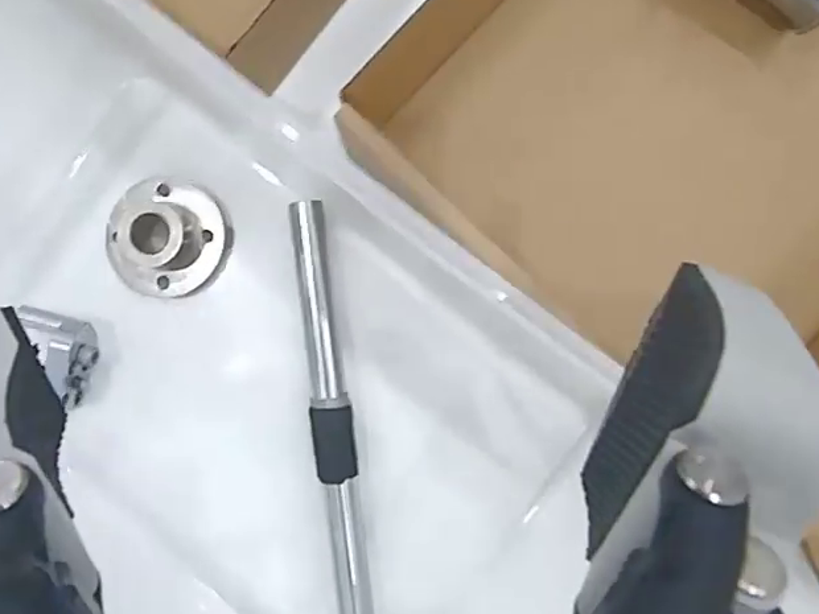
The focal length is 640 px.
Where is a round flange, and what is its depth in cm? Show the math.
Pixel: (169, 231)
Edge pixels: (108, 229), (228, 250)
Apparent size = √((228 − 108)² + (250 − 229)²) = 122 px
True size ≈ 5.4 cm
Depth = focal length × true size / apparent size = 640 × 5.4 / 122 = 28.3 cm
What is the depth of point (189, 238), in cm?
28.4
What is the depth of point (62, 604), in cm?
6.8
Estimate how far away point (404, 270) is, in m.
0.290
